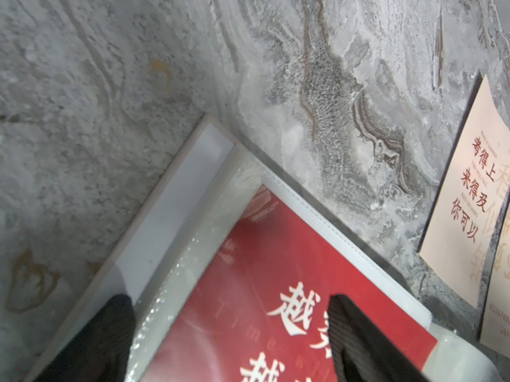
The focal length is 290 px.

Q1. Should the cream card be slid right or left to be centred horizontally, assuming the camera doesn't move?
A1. Left

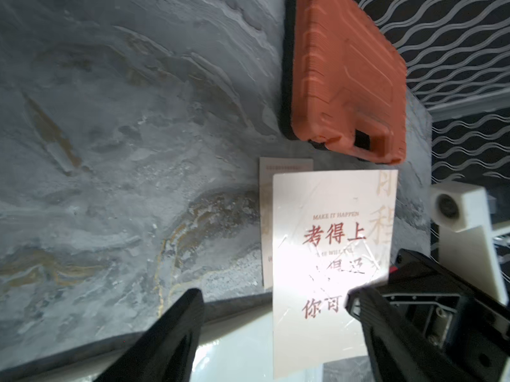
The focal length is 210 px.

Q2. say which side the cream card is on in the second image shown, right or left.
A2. Right

